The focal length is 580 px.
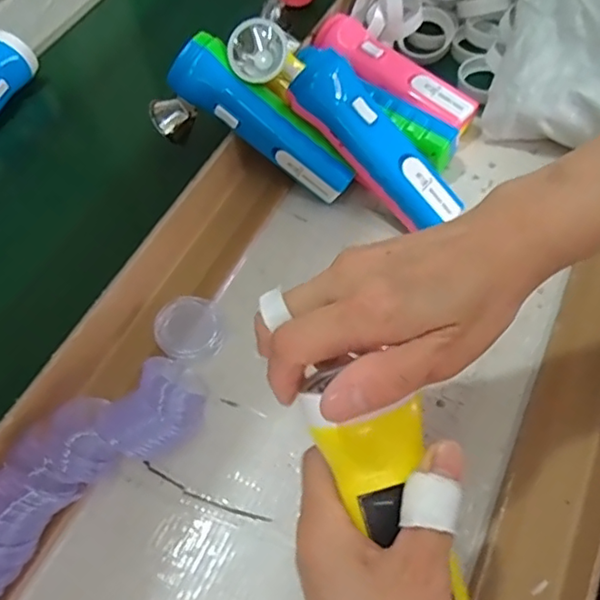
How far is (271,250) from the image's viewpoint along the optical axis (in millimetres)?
459

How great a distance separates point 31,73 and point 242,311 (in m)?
0.377

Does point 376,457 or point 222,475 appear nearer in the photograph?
point 376,457

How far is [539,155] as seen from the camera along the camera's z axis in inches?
19.68

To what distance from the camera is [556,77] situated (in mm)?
466

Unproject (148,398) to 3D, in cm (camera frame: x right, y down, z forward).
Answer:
(-9.4, 6.1, 35.9)

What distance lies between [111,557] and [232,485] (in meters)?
0.082

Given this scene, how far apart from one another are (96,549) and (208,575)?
72 mm

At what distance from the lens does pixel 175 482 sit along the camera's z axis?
36.8 cm

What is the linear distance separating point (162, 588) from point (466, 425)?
0.212 metres

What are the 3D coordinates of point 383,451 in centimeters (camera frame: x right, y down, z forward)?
(3.6, 6.5, 24.7)

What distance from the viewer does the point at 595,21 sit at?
1.489ft

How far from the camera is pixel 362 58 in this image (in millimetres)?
515

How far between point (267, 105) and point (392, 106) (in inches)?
4.36

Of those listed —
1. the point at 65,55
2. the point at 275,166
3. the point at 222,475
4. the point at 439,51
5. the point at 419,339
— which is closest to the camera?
the point at 419,339

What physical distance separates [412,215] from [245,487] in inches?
9.06

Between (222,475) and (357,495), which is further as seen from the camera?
(222,475)

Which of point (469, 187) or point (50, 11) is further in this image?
point (50, 11)

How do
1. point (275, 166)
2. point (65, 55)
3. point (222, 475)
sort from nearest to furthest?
1. point (222, 475)
2. point (275, 166)
3. point (65, 55)

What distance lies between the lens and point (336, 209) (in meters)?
0.477

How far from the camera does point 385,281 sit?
231 millimetres

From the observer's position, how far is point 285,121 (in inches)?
17.37

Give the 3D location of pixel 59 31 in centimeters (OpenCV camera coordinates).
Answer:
(-28.0, -31.3, 67.3)
